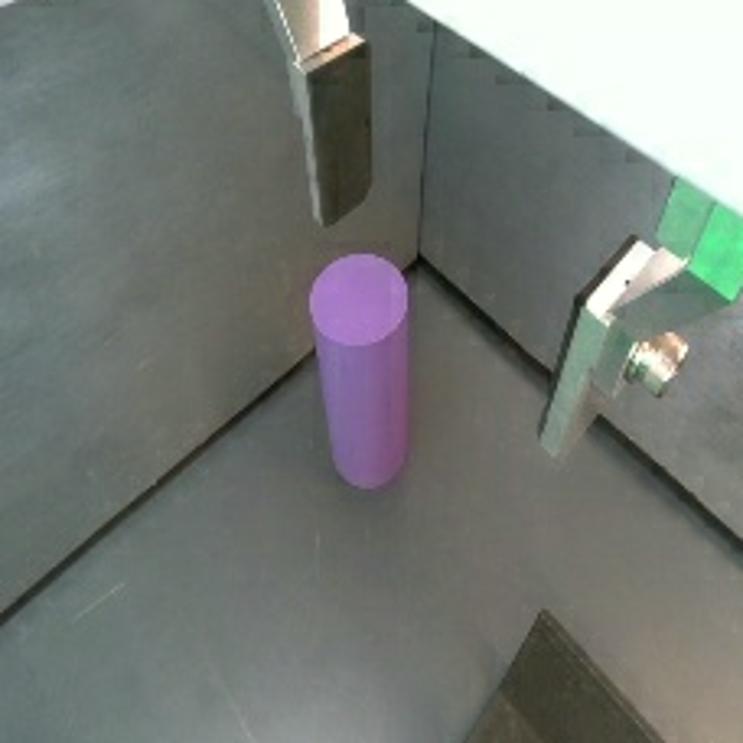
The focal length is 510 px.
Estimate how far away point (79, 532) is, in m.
0.293
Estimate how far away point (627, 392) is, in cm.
32.7
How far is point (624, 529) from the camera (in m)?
0.310
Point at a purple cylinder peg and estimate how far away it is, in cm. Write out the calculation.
Position in the image: (356, 304)
Opposite edges: (322, 372), (407, 370)
Apparent span = sqrt((407 - 322)**2 + (372 - 370)**2) = 85 px
Real span ~ 4.5 cm
Depth = focal length * real span / apparent span = 510 * 4.5 / 85 = 27.0 cm
